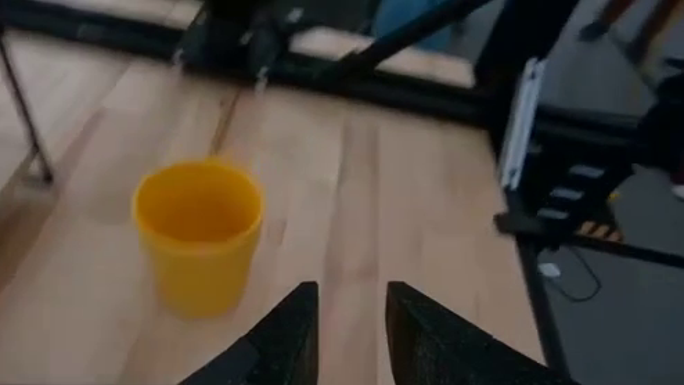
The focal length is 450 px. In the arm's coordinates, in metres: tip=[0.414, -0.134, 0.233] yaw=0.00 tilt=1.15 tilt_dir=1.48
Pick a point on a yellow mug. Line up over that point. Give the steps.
Yellow mug: at (197, 204)
Going straight down, the gripper lands: below the picture
Gap right in the picture ≈ -0.074 m
Gap up in the picture ≈ 0.197 m
Picture right, in the arm's axes = (cos(yaw), sin(yaw)) = (cos(0.00), sin(0.00)) = (1.000, 0.000)
Picture up, in the arm's axes = (-sin(yaw), cos(yaw)) = (0.000, 1.000)
Move = gap right * picture right + gap up * picture up = -0.074 * (1.000, 0.000) + 0.197 * (0.000, 1.000) = (-0.074, 0.197) m
New position = tip + move = (0.414, -0.134) + (-0.074, 0.197) = (0.340, 0.063) m
Length of the move = sqrt((-0.074)^2 + 0.197^2) = 0.210 m
Lined up to begin with (within 0.02 m)? 0.210 >= 0.02, so no
